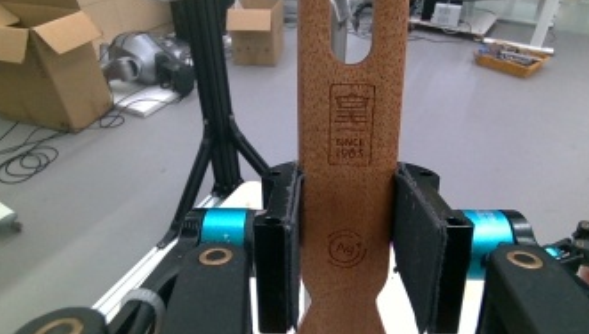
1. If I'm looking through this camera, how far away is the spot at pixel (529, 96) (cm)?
227
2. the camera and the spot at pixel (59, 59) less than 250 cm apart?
yes
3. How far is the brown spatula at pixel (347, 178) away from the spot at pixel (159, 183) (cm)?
165
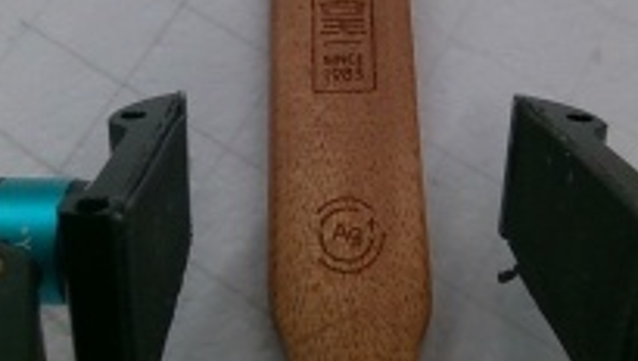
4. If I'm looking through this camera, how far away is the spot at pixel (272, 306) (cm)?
11
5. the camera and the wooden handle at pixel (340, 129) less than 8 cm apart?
no
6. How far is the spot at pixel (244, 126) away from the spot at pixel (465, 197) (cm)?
4
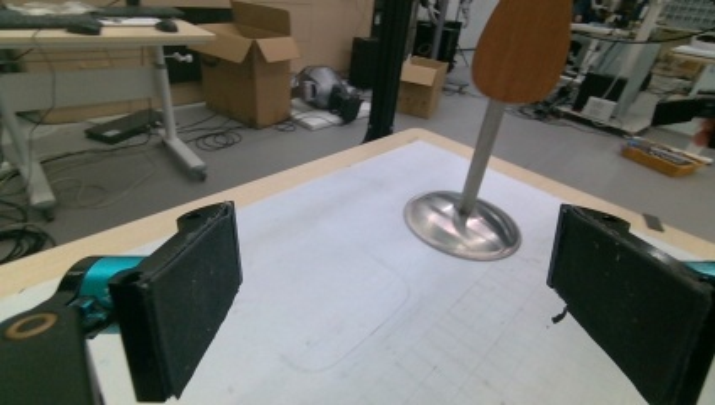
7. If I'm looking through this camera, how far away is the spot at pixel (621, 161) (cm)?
251
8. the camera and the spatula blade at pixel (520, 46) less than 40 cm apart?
yes
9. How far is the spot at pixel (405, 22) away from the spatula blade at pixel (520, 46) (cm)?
110
